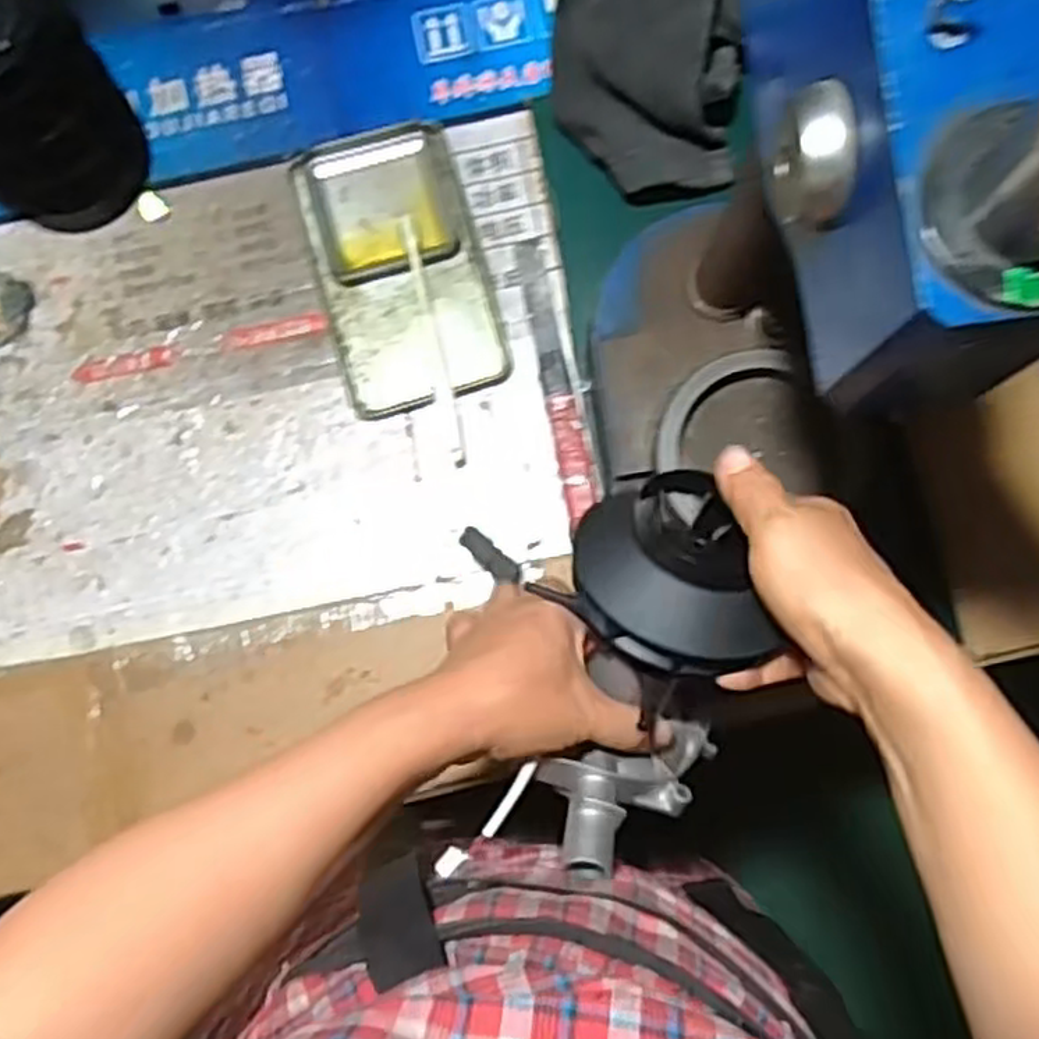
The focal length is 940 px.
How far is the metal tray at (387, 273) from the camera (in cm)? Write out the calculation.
Opposite edges: (364, 134), (437, 400)
Physical span ≈ 19.7 cm
Span in the image = √((437 − 364)² + (400 − 134)²) = 276 px
Depth = focal length × physical span ÷ span in the image = 940 × 19.7 ÷ 276 = 67.1 cm
